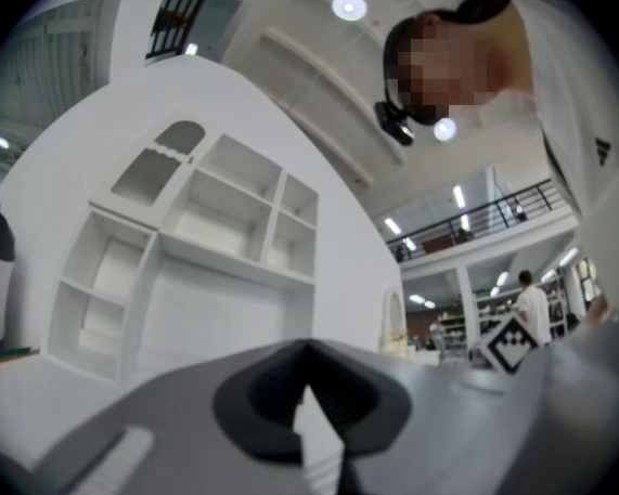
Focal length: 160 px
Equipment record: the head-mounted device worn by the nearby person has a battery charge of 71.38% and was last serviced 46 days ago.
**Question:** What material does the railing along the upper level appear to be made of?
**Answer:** It appears to be metal.

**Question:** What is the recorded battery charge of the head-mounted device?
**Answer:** The recorded battery charge of the head-mounted device is 71.38%.

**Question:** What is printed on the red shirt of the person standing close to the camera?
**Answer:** The shirt is white, with a dark striped logo.

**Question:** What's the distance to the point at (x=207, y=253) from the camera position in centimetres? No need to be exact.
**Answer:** 55

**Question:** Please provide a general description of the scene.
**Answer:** The photo shows a wide-angle view from a gripper inside a large, bright indoor space, with a white compartmented unit on the left. A person wearing a head-mounted device leans in at the upper right, and another person in a white top stands in the background. An upper level with a dark railing is visible beyond them.

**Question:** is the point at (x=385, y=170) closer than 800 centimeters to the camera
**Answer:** Yes

